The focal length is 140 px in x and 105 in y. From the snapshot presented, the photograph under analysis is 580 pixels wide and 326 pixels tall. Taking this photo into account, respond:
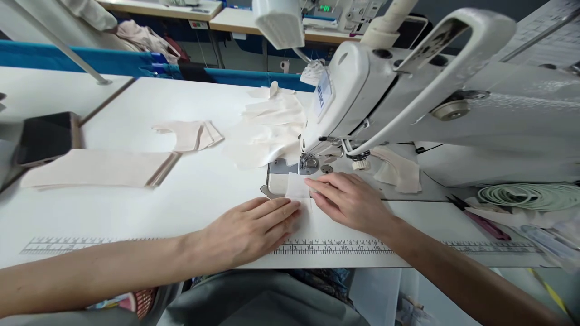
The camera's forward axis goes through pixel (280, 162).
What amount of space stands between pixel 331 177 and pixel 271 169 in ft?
0.372

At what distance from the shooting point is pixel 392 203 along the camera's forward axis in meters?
0.262

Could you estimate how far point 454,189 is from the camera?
11.17 inches

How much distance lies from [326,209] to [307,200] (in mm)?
40

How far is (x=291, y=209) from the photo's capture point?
193 mm

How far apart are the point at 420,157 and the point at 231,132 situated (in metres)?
0.430

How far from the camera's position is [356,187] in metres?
0.201

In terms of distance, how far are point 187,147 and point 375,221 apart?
0.342m

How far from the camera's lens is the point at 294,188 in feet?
0.846

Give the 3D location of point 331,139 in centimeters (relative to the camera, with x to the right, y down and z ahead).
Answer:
(5.1, -3.1, 14.3)

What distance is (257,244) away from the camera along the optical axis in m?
0.150

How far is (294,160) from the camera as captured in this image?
290 millimetres

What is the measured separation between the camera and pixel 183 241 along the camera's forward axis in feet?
0.514

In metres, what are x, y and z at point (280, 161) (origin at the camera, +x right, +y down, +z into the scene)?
(0.000, -0.006, 0.288)

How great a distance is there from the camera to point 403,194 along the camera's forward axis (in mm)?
274

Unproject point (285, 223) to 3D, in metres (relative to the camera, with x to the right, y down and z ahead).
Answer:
(0.006, 0.102, 0.184)

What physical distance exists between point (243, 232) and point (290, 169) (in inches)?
6.36
